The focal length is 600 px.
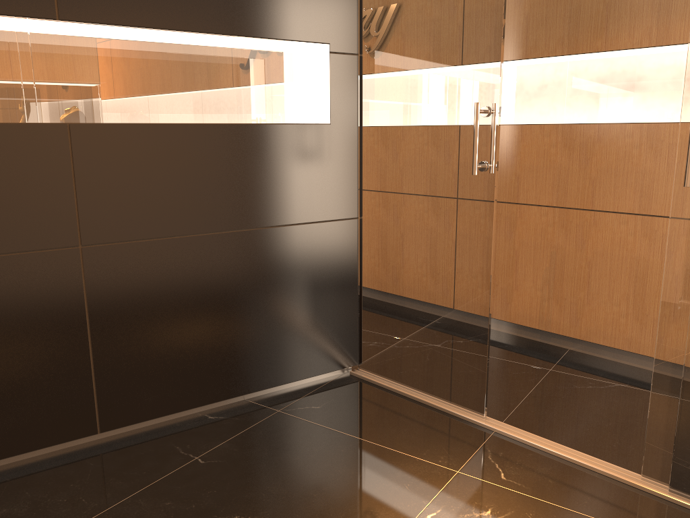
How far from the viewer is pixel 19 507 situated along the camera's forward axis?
2306 millimetres

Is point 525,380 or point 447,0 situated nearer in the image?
point 447,0

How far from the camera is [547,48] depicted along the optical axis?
3.68 meters

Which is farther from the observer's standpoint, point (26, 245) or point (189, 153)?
point (189, 153)

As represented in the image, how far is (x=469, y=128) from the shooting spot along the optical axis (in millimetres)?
2760

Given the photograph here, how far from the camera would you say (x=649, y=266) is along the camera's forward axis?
11.3 ft

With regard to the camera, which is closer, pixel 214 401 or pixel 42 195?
pixel 42 195

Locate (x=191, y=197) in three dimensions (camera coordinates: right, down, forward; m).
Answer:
(-0.72, -0.29, 2.81)

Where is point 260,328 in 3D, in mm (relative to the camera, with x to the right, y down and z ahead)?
(-444, 363, 3139)

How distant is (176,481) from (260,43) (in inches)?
79.5

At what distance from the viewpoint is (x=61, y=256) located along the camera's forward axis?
2540mm

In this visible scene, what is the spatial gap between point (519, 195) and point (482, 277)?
1.34m

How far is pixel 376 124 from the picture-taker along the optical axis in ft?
10.4

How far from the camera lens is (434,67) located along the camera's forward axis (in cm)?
285

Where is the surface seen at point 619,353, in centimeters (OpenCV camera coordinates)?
(170, 59, 370)

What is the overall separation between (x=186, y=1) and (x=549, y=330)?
2.92m

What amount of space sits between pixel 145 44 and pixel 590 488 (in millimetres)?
2626

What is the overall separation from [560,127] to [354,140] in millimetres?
1365

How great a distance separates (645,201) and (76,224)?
9.81 feet

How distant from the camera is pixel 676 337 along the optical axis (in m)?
2.26

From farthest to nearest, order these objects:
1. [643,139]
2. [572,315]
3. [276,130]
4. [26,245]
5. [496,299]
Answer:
[496,299] > [572,315] > [643,139] > [276,130] > [26,245]

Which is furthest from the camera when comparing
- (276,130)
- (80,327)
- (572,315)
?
(572,315)

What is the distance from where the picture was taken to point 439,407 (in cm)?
309
